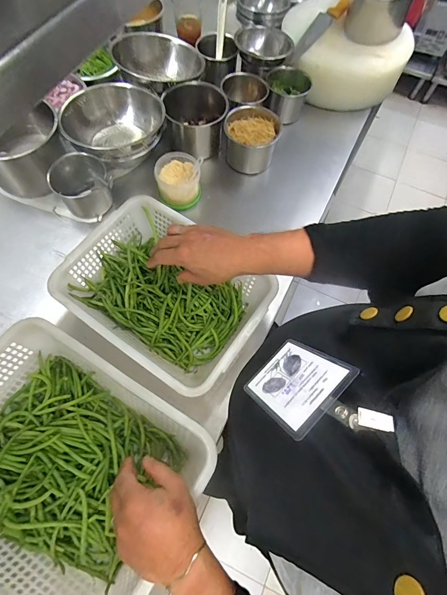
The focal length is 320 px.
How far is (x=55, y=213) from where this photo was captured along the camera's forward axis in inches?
27.13

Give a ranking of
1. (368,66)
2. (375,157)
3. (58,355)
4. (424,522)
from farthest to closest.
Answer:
1. (375,157)
2. (368,66)
3. (58,355)
4. (424,522)

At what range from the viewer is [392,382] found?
251mm

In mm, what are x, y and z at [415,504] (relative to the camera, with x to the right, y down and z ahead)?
(107, 116, 177)

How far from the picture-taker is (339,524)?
0.20 metres

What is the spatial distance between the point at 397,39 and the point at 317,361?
3.093 ft

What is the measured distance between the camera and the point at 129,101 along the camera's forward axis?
0.71 m

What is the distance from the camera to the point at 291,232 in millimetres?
443

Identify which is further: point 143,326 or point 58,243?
point 58,243

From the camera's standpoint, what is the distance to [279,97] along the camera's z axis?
75.5cm

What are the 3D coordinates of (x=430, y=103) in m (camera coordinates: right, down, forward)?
(1.137, -1.066, 1.741)

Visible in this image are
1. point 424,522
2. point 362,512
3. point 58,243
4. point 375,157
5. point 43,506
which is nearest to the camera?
point 424,522

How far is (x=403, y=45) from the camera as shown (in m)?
0.81

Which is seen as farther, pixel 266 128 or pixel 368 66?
pixel 368 66

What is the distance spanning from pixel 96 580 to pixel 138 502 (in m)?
0.21

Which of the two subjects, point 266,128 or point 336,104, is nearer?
point 266,128

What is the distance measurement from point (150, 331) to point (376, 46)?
88.8 cm

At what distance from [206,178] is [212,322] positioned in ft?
1.19

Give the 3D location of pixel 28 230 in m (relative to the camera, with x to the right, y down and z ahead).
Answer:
(-0.410, -0.142, 0.669)

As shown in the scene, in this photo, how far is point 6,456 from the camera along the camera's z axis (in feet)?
1.55

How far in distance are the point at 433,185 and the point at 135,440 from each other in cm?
190.9

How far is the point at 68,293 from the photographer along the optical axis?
56.0 centimetres

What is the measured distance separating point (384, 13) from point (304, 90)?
23.2 centimetres
